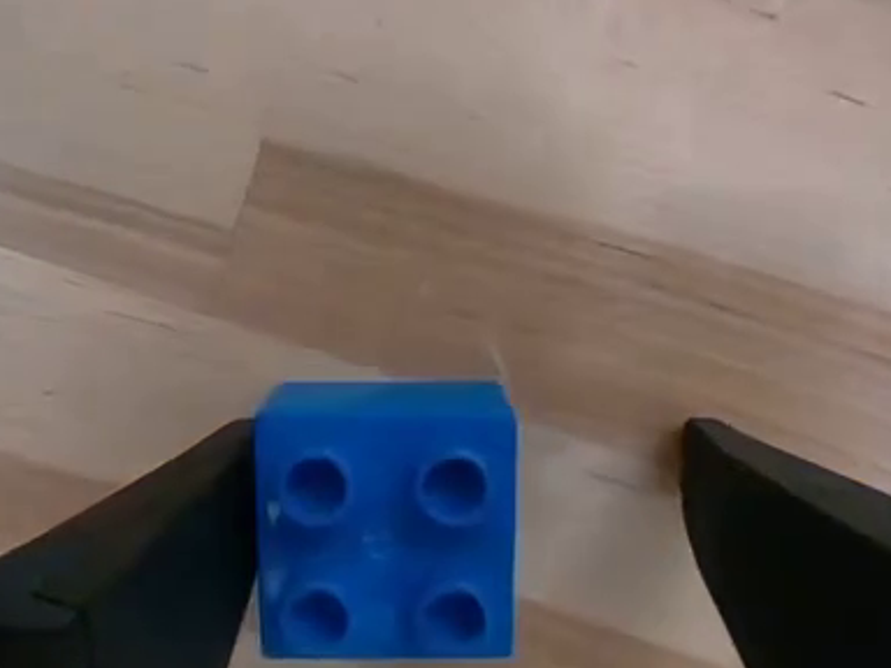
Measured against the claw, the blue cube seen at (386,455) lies left.
